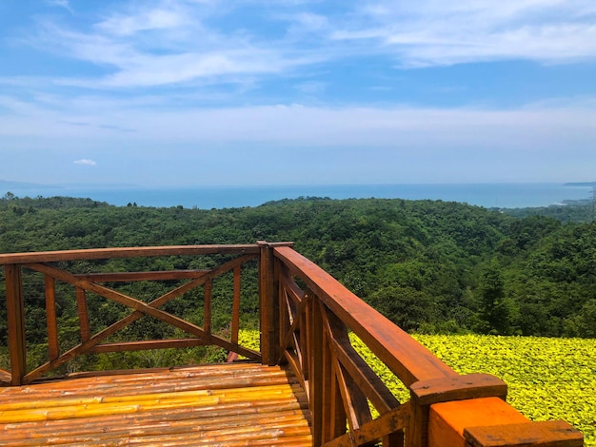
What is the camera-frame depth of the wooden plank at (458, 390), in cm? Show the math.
Edges: (410, 392), (507, 386)
True size parallel to the image plane ≈ 20.3 cm
Size in the image = sqrt((507 - 410)^2 + (392 - 386)^2) = 97 px
Focal length ≈ 450 px
Distance from the camera = focal length * true size / size in the image = 450 * 20.3 / 97 = 94.2 cm
